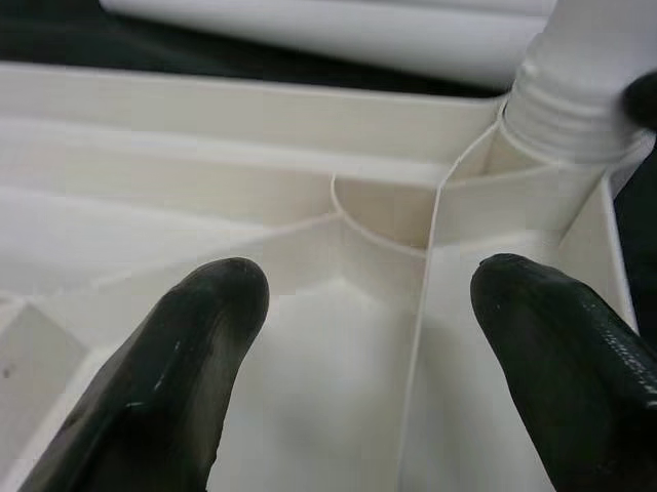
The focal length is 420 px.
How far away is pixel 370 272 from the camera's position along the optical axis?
6.18 inches

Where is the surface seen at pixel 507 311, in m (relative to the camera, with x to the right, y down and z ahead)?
(0.035, 0.014, 0.084)

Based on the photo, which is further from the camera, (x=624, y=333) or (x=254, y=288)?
(x=254, y=288)

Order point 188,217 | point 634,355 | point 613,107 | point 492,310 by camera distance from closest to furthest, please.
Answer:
point 634,355 → point 492,310 → point 613,107 → point 188,217

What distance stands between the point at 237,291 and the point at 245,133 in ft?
0.451

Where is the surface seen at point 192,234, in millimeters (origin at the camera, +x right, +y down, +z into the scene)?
(-67, -5, 195)

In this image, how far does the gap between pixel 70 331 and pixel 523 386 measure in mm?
154

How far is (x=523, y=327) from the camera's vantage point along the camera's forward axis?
7.8cm

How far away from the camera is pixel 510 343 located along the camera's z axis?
0.083 m

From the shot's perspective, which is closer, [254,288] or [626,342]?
[626,342]

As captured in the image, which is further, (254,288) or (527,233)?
(527,233)

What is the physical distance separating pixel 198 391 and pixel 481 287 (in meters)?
0.065

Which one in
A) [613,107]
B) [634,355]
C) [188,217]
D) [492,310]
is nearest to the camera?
[634,355]

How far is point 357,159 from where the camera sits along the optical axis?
0.195 m

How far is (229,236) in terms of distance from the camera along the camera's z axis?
190 mm

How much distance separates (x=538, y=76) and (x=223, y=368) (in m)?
0.150

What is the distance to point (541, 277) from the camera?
7.9cm

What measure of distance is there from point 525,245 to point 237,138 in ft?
0.462

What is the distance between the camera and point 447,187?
0.153 m

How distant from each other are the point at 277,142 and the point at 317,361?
0.112 metres

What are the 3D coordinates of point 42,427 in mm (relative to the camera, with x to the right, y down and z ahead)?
(-96, 60, 134)

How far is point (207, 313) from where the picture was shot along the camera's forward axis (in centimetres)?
6.9

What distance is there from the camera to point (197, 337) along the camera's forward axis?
64mm
